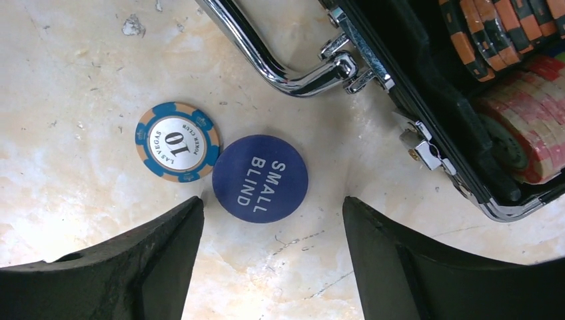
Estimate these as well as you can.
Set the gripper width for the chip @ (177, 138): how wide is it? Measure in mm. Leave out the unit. 40
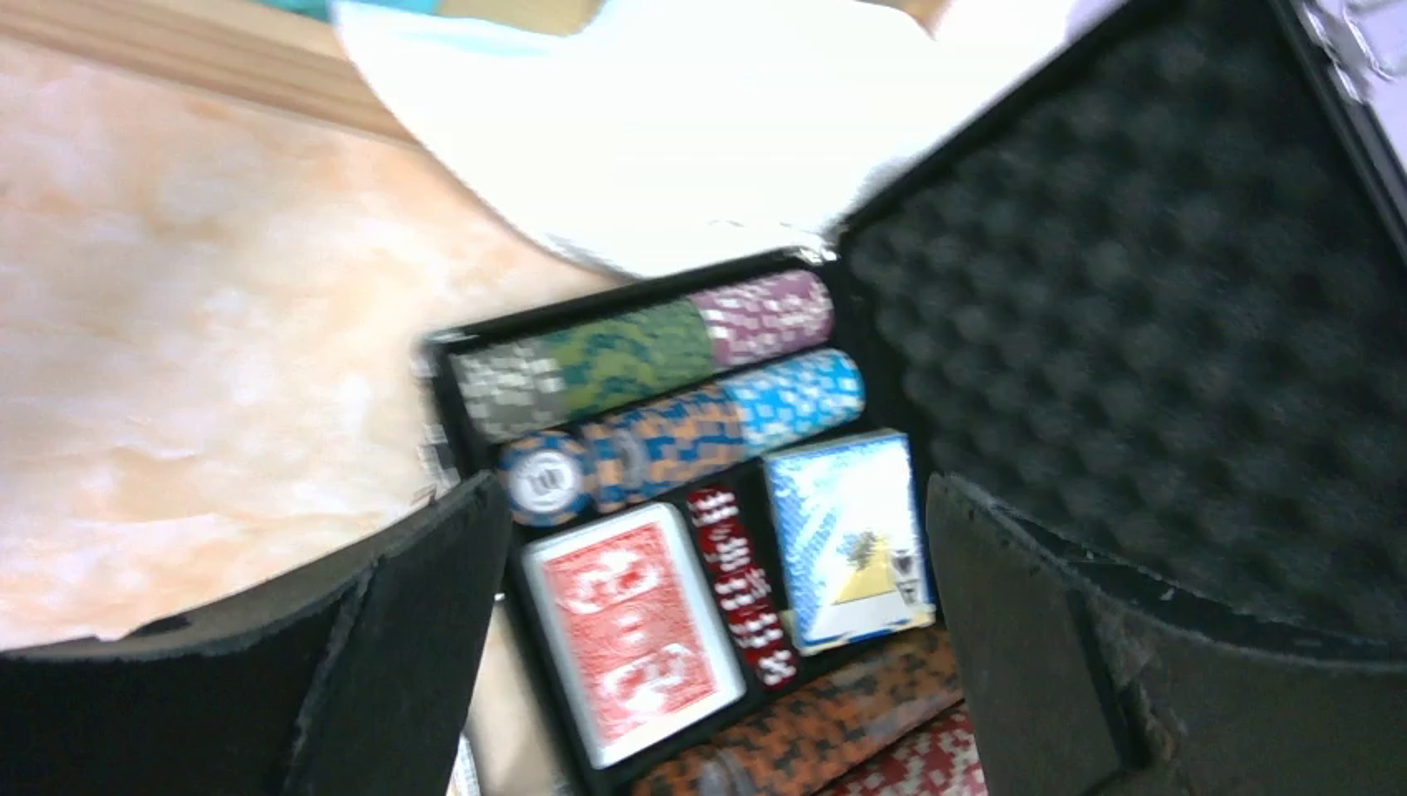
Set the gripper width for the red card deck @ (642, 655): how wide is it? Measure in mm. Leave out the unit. 68
